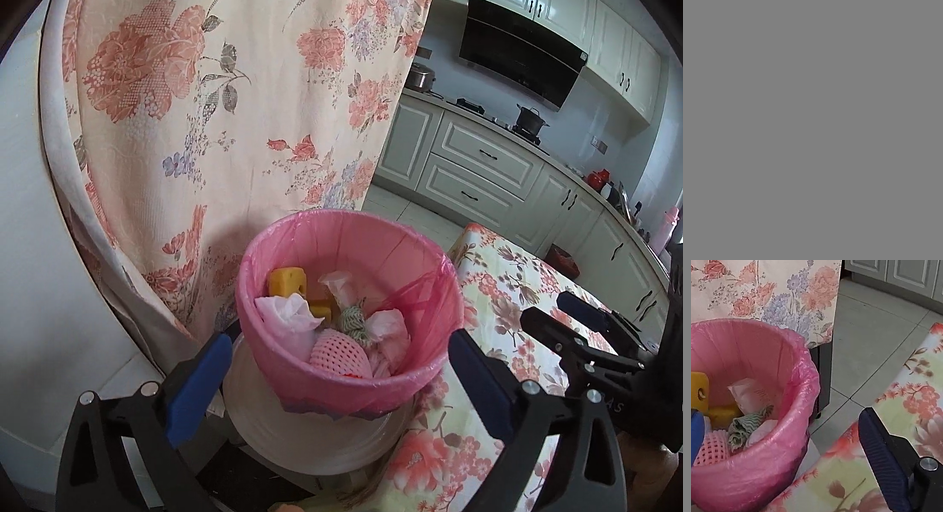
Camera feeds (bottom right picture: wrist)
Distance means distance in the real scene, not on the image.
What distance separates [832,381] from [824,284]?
2.153ft

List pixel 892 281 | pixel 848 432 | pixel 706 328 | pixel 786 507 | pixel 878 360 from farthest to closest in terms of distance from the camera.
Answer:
1. pixel 892 281
2. pixel 878 360
3. pixel 706 328
4. pixel 848 432
5. pixel 786 507

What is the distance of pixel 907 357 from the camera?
1.318m

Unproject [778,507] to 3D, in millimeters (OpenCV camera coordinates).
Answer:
(-35, 124, 235)

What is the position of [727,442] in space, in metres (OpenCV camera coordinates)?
(-0.116, 0.077, 0.316)

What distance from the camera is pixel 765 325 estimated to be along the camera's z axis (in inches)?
12.50

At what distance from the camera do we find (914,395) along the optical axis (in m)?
0.333

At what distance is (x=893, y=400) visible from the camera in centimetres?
32.8

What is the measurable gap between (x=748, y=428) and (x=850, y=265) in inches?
72.64

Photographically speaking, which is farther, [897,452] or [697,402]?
[697,402]

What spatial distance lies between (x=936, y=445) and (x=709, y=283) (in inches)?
16.31

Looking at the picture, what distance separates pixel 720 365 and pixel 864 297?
1608mm

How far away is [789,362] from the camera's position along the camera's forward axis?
309mm

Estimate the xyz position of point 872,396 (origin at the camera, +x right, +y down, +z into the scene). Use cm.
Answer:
(25.3, 5.0, 114.0)

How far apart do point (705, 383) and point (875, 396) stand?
35.18 inches

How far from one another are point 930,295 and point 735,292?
1.547m

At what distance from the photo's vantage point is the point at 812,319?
24.95 inches

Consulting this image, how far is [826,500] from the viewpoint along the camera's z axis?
0.793 feet

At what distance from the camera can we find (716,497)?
208 mm

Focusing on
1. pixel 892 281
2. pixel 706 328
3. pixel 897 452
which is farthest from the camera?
pixel 892 281

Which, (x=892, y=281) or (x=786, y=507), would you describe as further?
(x=892, y=281)

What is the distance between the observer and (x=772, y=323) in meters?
0.526
